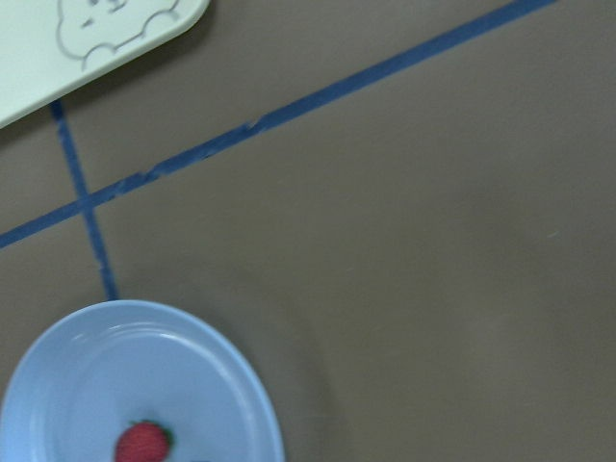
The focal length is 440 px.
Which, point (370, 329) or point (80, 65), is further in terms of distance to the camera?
point (80, 65)

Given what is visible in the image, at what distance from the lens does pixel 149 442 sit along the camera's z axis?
30.3 centimetres

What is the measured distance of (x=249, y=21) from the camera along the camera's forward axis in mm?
302

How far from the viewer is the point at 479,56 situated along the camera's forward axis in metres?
0.268

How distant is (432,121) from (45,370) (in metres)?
0.322

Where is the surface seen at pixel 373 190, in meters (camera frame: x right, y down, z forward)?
(0.041, -0.025, 0.282)

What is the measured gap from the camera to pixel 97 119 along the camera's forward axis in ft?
1.066

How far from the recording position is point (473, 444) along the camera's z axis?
0.267 metres

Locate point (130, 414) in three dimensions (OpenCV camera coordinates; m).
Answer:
(-0.125, 0.129, 0.311)

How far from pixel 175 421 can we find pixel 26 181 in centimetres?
21.1

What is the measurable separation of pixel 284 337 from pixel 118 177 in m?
0.165

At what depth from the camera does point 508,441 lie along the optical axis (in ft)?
0.863

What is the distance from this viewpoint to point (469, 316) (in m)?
0.269

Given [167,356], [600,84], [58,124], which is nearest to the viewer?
[600,84]

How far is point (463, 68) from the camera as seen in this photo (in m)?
0.270

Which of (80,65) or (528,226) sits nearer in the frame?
(528,226)

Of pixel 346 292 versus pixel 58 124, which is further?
pixel 58 124

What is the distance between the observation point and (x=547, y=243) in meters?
0.259

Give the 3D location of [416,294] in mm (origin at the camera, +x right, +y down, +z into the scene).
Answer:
(66, 40, 276)

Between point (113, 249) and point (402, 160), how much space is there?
0.212 m

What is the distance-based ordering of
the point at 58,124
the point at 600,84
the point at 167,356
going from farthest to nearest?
1. the point at 58,124
2. the point at 167,356
3. the point at 600,84

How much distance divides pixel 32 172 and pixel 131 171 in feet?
0.277

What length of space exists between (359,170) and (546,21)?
139 mm
